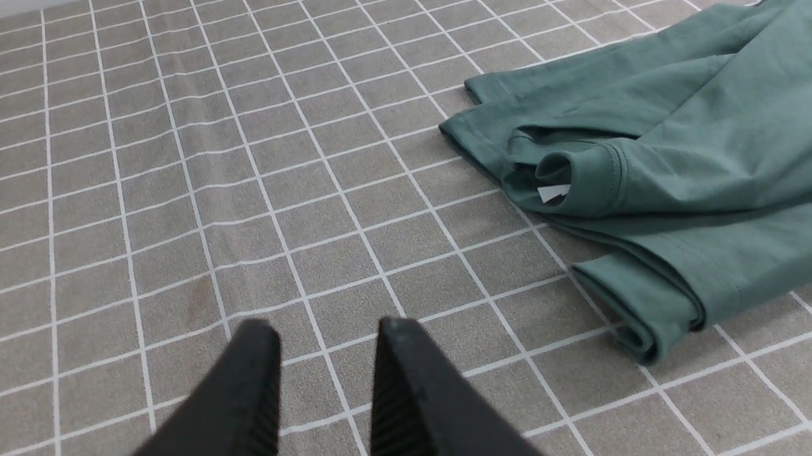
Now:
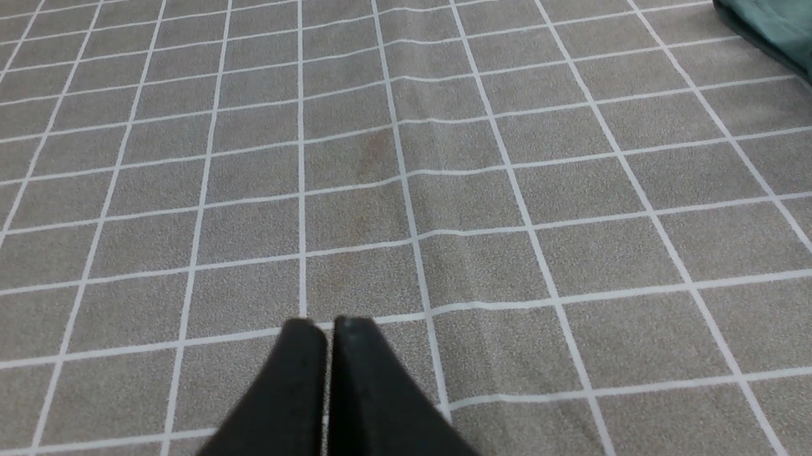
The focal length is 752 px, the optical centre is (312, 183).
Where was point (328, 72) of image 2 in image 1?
[149, 223]
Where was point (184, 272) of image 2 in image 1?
[51, 444]
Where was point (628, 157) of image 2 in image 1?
[389, 277]
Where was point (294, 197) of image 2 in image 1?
[136, 354]
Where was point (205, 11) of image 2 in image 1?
[26, 169]
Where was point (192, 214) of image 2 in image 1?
[48, 385]
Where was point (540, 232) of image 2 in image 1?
[332, 354]
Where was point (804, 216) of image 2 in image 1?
[509, 312]
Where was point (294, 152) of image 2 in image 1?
[130, 309]
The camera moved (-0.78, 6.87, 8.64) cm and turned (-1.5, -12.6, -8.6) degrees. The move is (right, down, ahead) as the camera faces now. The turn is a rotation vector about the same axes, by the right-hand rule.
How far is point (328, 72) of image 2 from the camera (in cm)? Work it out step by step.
Match in image 1: (149, 223)
Lens distortion: small
With the camera's turn undone = (149, 223) rotated by (1.5, 12.6, 8.6) degrees = (314, 191)
Shift in y = 191 - 72 = 119 px
Pixels from centre = 191 - 183 = 8 px
Depth = (focal length * move down - pixels from centre * move ahead) / shift = (752 * 6.87 - 8 * 8.64) / 119 = (5166.24 - 69.12) / 119 = 5097.12 / 119 = 42.8 cm
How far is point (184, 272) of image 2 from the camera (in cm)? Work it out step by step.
Match in image 1: (51, 444)
Lens distortion: small
With the camera's turn undone = (51, 444) rotated by (1.5, 12.6, 8.6) degrees = (195, 382)
Shift in y = 382 - 272 = 110 px
Pixels from centre = 382 - 183 = 199 px
Depth = (focal length * move down - pixels from centre * move ahead) / shift = (752 * 6.87 - 199 * 8.64) / 110 = (5166.24 - 1719.36) / 110 = 3446.88 / 110 = 31.3 cm
